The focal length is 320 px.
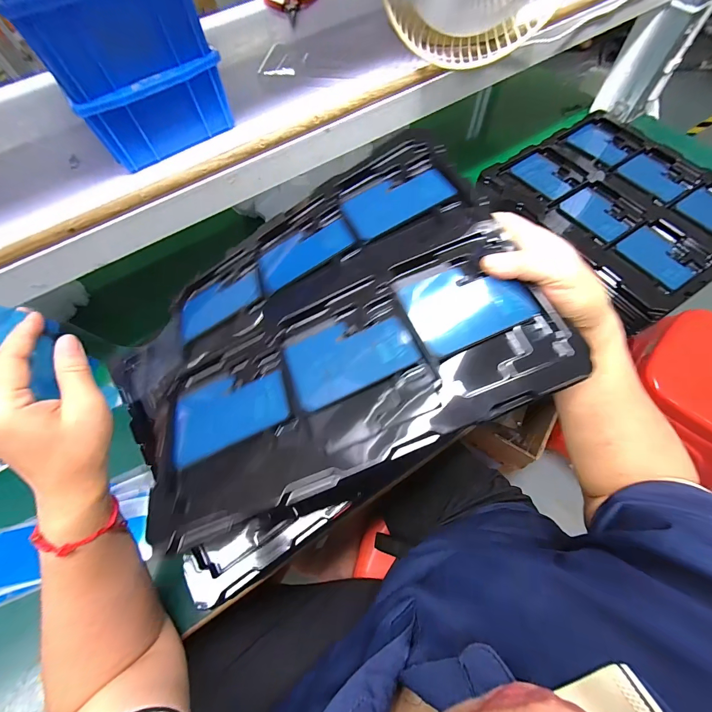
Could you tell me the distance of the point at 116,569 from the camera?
0.276 m

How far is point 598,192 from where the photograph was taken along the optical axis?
487mm

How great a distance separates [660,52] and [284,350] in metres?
0.853

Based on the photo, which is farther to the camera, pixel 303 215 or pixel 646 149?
pixel 646 149

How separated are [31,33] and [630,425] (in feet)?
1.795

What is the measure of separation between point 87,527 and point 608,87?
1038mm

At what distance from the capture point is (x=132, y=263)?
1.901ft

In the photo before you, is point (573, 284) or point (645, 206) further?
point (645, 206)

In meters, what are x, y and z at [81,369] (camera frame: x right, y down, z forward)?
(-0.207, 0.010, 0.245)

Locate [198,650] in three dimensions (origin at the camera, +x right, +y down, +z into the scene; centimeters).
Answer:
(-19.2, 36.0, 39.6)

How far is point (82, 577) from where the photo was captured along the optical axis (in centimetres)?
25.4

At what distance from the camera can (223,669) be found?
1.324 ft

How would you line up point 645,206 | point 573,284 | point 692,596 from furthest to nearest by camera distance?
point 645,206 → point 573,284 → point 692,596

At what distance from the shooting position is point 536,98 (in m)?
1.014

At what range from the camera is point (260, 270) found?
0.327m

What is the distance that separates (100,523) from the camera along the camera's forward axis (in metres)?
0.258

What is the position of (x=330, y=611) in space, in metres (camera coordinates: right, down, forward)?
(-0.038, 0.382, 0.485)

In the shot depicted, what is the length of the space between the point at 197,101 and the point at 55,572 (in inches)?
16.34

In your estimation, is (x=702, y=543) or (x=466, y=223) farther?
(x=466, y=223)

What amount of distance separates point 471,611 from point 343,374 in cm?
18.7

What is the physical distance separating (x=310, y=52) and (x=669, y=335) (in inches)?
35.96

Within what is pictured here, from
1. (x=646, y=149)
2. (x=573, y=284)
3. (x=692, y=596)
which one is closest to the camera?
(x=692, y=596)

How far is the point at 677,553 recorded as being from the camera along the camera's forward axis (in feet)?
0.552
